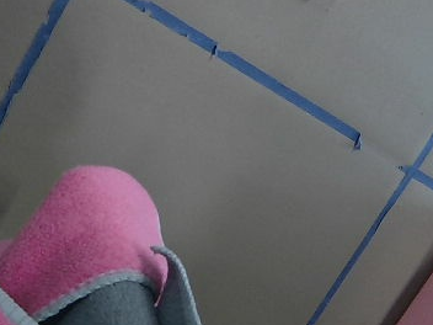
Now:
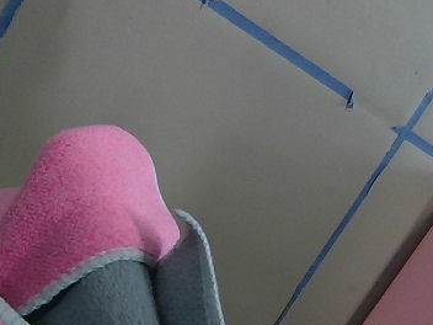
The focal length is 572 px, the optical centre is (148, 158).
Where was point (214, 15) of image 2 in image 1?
[224, 65]
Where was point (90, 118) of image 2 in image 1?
[103, 167]
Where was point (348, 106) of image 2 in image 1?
[356, 147]
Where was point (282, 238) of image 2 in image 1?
[291, 276]
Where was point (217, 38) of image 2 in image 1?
[226, 87]
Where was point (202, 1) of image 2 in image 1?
[211, 53]
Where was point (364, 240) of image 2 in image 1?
[373, 277]
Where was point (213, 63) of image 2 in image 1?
[222, 110]
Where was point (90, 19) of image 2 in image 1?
[103, 72]
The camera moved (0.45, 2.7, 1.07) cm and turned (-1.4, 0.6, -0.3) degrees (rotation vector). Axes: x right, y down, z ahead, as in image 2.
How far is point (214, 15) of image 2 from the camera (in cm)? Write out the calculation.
Same point in image 1: (224, 65)
Lens distortion: small
Corrected for the turn = (224, 65) rotated by (1.4, -0.6, 0.3) degrees = (219, 51)
Disparity in y = 51 − 15 = 36 px
Pixels from centre = 51 − 158 = -107 px
Depth = (focal length × move down − pixels from centre × move ahead) / disparity = (572 × 2.7 − (-107) × 1.07) / 36 = (1544.4 − (-114.49)) / 36 = 1658.89 / 36 = 46.1 cm
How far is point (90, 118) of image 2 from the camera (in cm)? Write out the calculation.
Same point in image 1: (103, 167)
Lens distortion: small
Corrected for the turn = (103, 167) rotated by (1.4, -0.6, 0.3) degrees = (97, 153)
Disparity in y = 153 − 118 = 35 px
Pixels from centre = 153 − 158 = -5 px
Depth = (focal length × move down − pixels from centre × move ahead) / disparity = (572 × 2.7 − (-5) × 1.07) / 35 = (1544.4 − (-5.35)) / 35 = 1549.75 / 35 = 44.3 cm
